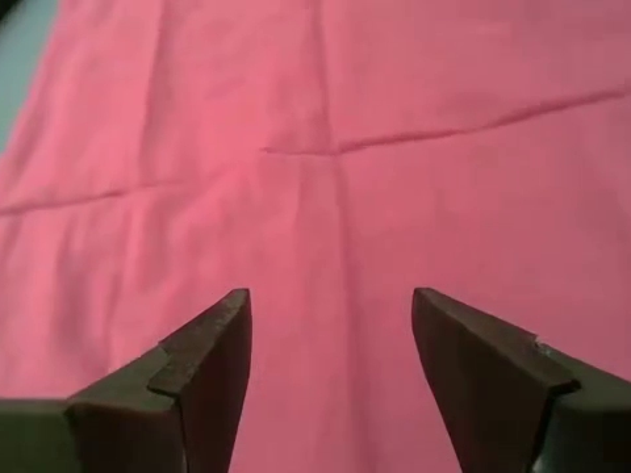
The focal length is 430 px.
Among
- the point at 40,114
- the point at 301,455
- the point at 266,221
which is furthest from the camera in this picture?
the point at 40,114

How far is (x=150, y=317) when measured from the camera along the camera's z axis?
7.69 inches

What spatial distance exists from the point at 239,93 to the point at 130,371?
22.3 centimetres

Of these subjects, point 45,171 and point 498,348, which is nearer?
point 498,348

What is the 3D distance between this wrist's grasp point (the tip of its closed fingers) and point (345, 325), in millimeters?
69

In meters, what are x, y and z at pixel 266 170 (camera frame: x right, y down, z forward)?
(-0.026, -0.035, 0.224)

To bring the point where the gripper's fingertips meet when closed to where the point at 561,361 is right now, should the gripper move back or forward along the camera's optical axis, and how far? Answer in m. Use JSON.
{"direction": "back", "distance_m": 0.040}

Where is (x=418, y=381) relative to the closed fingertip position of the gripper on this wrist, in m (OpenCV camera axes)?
(0.035, 0.034, 0.051)

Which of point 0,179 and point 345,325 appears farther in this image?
point 0,179

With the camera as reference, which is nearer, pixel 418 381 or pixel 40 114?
pixel 418 381

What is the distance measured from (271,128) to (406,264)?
11.1 centimetres

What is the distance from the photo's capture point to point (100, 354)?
0.191m

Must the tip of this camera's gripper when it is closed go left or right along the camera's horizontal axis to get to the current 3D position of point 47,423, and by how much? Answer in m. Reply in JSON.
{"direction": "left", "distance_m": 0.026}

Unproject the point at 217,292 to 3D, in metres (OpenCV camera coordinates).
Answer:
(-0.046, 0.026, 0.195)

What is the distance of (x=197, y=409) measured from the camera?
6.6 centimetres

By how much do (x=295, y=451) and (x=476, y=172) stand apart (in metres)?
0.143

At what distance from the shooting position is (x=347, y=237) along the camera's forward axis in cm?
19.5

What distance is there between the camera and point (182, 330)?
7.7 cm

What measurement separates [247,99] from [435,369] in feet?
0.678

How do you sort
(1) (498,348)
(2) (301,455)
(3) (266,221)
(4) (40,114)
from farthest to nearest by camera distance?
1. (4) (40,114)
2. (3) (266,221)
3. (2) (301,455)
4. (1) (498,348)

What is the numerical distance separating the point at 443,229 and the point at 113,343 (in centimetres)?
15.9

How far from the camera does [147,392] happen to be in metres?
0.056

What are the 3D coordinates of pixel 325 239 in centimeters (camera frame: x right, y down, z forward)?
(0.4, 0.2, 19.7)

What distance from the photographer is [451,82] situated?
229mm

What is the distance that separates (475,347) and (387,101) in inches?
7.05

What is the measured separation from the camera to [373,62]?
0.247 meters

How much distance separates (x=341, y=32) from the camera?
0.267 m
